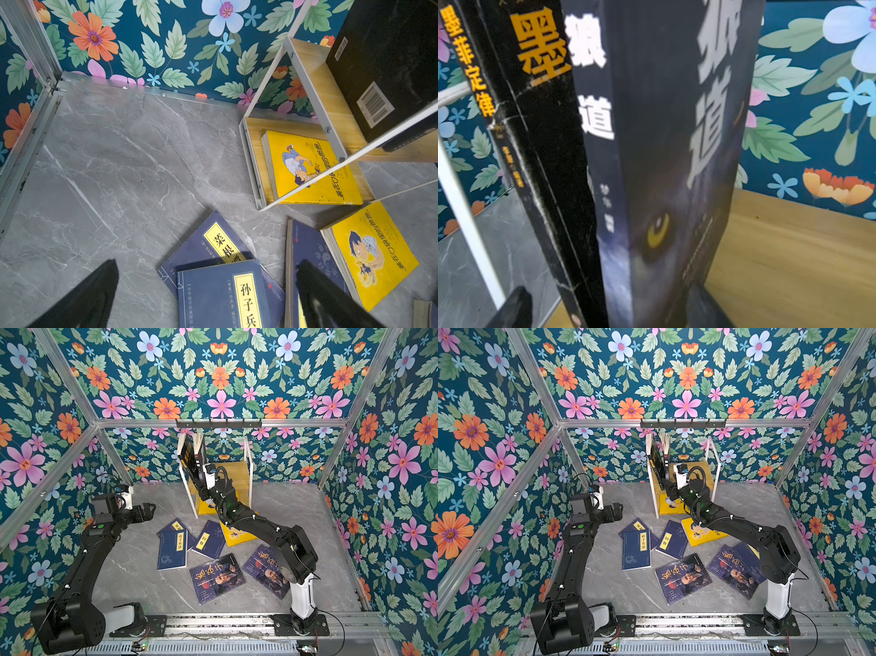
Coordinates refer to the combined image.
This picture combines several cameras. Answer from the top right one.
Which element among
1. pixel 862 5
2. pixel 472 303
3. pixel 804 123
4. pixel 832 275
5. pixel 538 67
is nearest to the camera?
pixel 538 67

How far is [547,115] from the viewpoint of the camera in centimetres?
11.4

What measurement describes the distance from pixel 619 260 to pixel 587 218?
4.5 cm

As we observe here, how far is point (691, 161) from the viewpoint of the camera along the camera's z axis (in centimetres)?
12.9

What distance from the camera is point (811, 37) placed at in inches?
12.05

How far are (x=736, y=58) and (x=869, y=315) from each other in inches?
6.59

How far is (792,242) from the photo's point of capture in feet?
0.82

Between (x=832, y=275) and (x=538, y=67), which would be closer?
(x=538, y=67)

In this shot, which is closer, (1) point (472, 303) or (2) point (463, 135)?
(1) point (472, 303)

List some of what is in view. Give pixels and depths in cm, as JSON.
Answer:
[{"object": "orange-lettered book", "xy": [531, 108], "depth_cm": 10.7}, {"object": "wolf-cover book", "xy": [665, 85], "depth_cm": 9.1}]

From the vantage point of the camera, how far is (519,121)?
0.10 m

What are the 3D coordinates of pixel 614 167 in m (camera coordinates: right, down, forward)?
(-0.012, 0.001, 0.080)

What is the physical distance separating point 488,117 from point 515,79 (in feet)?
0.06

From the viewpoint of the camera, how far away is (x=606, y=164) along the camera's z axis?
0.264 ft

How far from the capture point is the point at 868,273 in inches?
9.10

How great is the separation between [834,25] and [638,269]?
0.971 ft

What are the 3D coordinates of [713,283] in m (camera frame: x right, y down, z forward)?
(0.036, 0.075, 0.218)

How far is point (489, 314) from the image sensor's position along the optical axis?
1.327 ft
